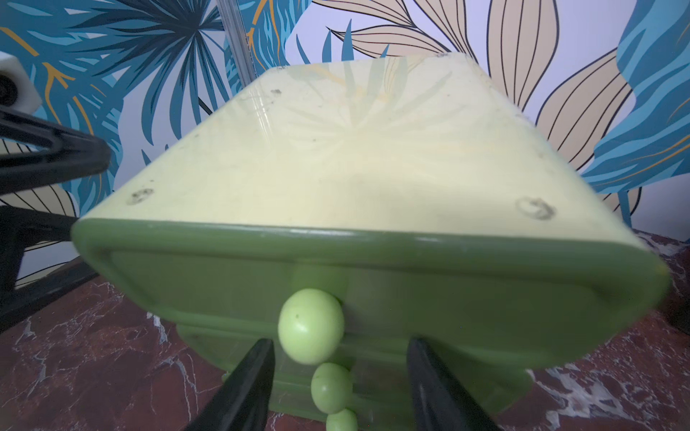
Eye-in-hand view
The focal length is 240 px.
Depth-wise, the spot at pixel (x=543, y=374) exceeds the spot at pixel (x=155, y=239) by 14.7 centimetres.
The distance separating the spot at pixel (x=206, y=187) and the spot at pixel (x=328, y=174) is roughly 4.8 centimetres.
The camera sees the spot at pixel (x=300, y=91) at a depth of 16.9 centimetres.
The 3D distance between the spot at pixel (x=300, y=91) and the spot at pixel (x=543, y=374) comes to 32.0 centimetres.
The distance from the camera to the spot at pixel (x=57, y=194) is 42.1 centimetres.
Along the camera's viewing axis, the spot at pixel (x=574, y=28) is 29.5 centimetres out.
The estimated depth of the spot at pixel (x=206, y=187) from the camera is 9.5 centimetres.
